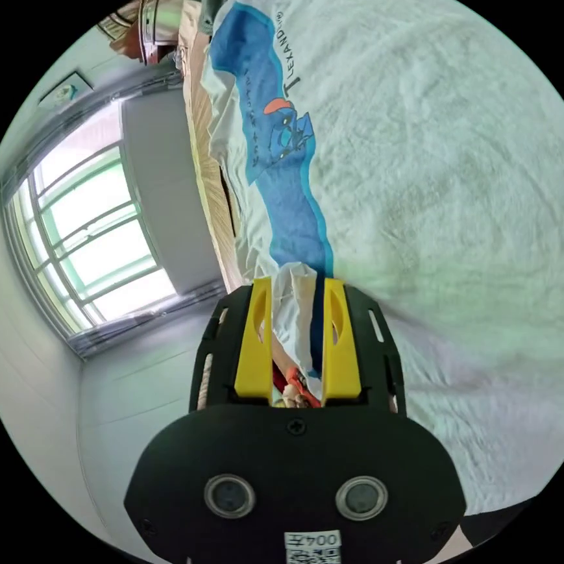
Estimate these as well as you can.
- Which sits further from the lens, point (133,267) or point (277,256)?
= point (133,267)
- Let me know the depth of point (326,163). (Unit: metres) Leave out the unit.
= 0.17
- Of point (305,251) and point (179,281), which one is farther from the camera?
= point (179,281)
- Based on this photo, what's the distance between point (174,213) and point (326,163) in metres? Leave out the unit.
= 2.94
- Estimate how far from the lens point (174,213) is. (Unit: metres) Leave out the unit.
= 2.40
